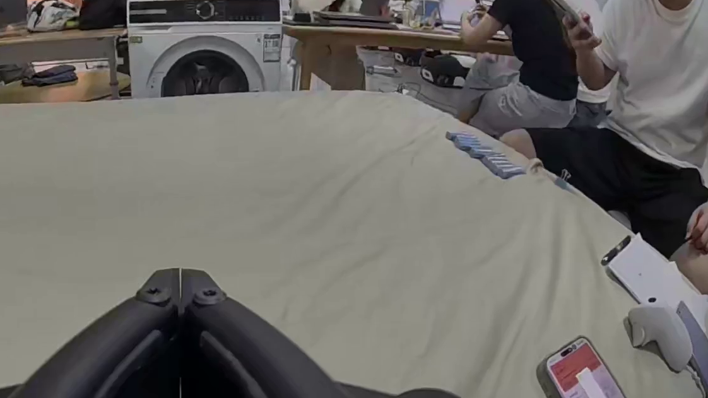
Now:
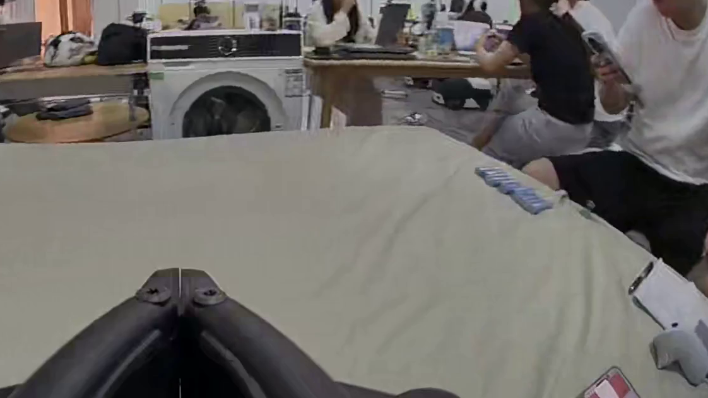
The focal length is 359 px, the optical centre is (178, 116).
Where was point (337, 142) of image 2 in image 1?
[309, 102]
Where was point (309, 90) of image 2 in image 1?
[289, 57]
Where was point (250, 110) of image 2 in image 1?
[232, 76]
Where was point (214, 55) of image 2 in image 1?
[192, 19]
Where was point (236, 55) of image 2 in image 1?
[214, 19]
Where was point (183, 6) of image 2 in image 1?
out of view
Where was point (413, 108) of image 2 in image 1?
[401, 83]
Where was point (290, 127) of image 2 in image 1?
[266, 89]
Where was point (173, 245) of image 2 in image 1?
[129, 187]
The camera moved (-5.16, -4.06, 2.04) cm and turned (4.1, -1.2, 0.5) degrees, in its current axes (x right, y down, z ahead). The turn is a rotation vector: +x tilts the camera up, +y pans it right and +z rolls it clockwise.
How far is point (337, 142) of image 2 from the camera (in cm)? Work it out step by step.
Match in image 1: (309, 102)
Lens distortion: too large to triangulate
Depth ~ 86.7 cm
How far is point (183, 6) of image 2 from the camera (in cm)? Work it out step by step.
Match in image 1: out of view, so can't triangulate
Depth ~ 704.2 cm
